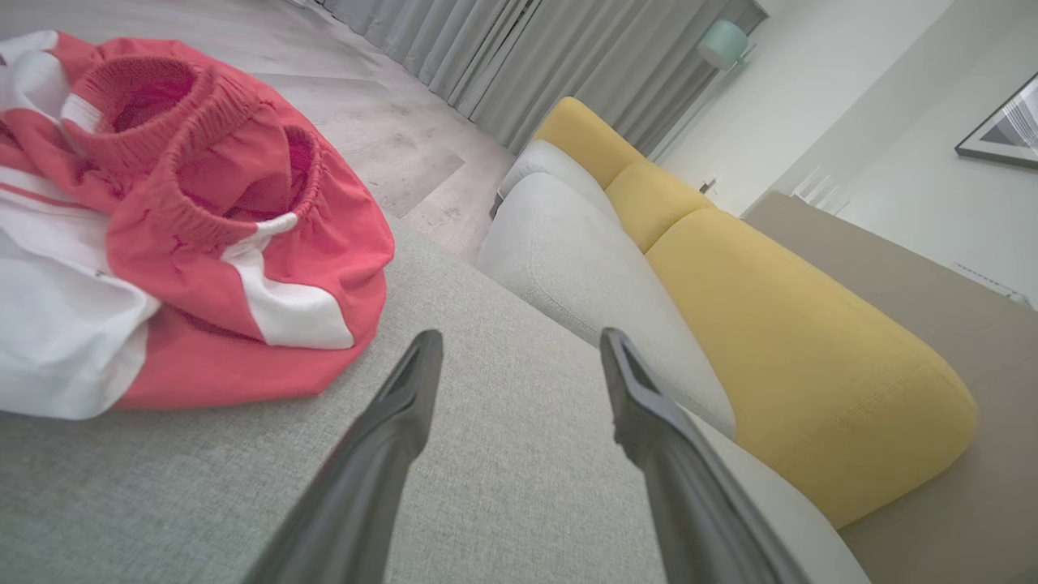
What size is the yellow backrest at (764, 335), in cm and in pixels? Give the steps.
Physical span: about 111.3 cm
Edge pixels: (656, 242), (930, 477)
Span in pixels = sqrt((930 - 656)^2 + (477 - 242)^2) = 361 px
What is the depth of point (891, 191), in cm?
153.2
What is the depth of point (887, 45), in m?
1.60
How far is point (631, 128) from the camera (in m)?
3.43
